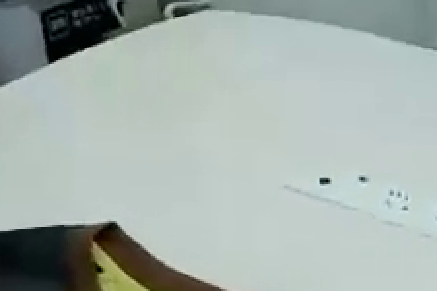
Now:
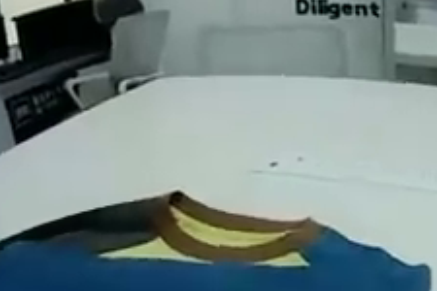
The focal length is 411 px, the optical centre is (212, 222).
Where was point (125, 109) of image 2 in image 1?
[150, 49]
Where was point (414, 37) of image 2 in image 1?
out of view
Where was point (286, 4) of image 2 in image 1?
out of view
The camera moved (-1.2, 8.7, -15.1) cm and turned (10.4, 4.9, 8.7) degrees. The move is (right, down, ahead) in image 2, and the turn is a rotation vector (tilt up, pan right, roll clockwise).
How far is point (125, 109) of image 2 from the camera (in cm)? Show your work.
Match in image 1: (150, 49)
Lens distortion: too large to triangulate
Estimated depth ≈ 81.0 cm
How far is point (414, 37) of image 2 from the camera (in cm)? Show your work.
Match in image 1: out of view, so can't triangulate
Estimated depth ≈ 166.4 cm
